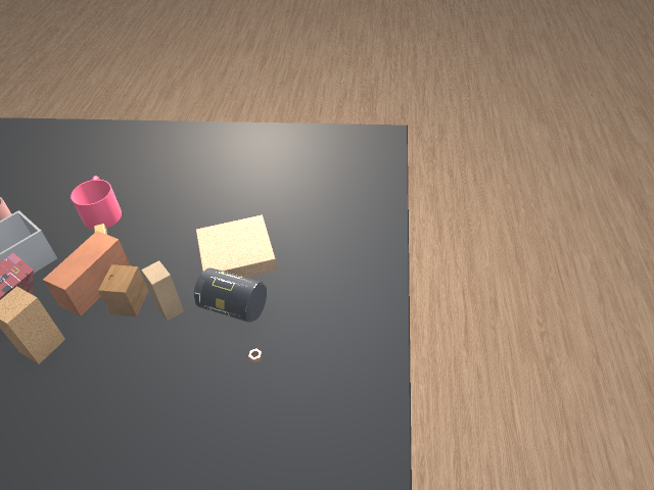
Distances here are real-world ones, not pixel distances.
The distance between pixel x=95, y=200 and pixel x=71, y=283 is 0.30 metres.
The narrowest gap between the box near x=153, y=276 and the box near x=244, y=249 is 0.06 metres.
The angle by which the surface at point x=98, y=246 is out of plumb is 90°.
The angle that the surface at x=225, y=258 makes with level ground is 0°.
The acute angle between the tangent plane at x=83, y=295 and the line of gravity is 0°.
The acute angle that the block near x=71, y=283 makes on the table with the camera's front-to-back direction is 30°.
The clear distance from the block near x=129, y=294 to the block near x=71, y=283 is 0.03 metres.
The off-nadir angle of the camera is 44°.
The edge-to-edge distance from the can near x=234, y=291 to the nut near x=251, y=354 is 0.05 metres.
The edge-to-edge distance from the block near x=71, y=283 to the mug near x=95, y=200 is 0.09 metres.
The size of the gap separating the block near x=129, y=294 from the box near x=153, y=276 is 0.03 metres.
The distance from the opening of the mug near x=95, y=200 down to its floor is 0.07 metres.
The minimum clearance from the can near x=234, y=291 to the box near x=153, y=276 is 0.03 metres.
